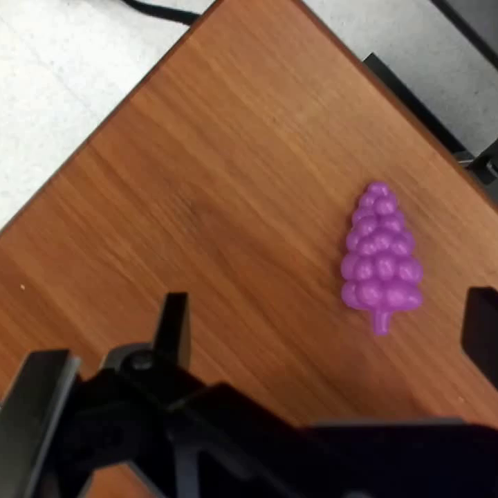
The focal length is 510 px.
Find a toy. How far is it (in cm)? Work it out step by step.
Location: (380, 265)
Edges: (382, 182), (382, 334)
Size in the image = 334 - 182 = 152 px
Real size ≈ 8.6 cm
Depth = focal length * real size / size in the image = 510 * 8.6 / 152 = 28.9 cm
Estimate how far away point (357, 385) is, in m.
0.32
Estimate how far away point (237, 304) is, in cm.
31.9
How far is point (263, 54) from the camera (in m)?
0.30
